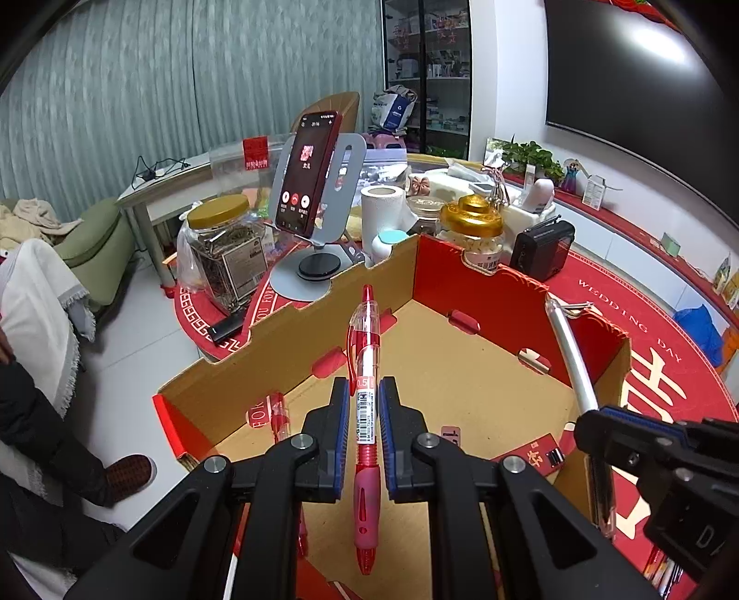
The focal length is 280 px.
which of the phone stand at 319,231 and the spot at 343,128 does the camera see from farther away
spot at 343,128
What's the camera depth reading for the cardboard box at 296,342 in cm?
23.1
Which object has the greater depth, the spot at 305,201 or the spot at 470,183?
spot at 470,183
